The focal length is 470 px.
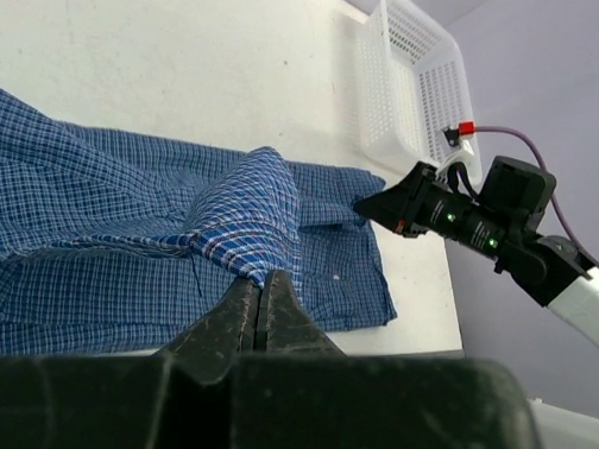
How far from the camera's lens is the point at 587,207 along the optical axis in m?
0.81

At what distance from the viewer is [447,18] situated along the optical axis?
3.434 feet

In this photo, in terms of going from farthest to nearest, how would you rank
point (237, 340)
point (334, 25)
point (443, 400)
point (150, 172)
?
point (334, 25), point (150, 172), point (237, 340), point (443, 400)

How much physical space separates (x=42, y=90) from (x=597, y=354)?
35.32 inches

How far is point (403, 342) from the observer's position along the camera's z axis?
78.7 cm

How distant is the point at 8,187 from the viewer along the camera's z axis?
1.379 ft

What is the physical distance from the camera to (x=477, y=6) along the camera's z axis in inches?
39.89

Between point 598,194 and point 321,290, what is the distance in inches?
20.23

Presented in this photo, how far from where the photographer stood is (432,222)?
59.8 cm

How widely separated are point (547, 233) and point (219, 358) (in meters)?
0.91

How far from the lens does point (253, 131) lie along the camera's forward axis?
68.6 cm

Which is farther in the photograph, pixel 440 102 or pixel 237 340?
pixel 440 102

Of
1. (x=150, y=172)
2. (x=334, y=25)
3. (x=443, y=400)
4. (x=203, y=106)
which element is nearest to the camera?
(x=443, y=400)

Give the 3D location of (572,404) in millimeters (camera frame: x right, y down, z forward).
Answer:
(462, 305, 797)

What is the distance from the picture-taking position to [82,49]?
0.54 m

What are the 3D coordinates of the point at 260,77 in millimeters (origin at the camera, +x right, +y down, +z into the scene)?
(-60, -228, 726)

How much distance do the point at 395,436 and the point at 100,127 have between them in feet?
1.81

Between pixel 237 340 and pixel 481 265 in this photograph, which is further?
pixel 481 265

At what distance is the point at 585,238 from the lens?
0.81 m

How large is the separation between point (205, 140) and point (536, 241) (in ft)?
1.40

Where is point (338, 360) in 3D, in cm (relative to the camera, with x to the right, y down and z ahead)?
(0.3, 1.0, 3.5)

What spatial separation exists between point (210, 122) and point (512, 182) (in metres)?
0.39
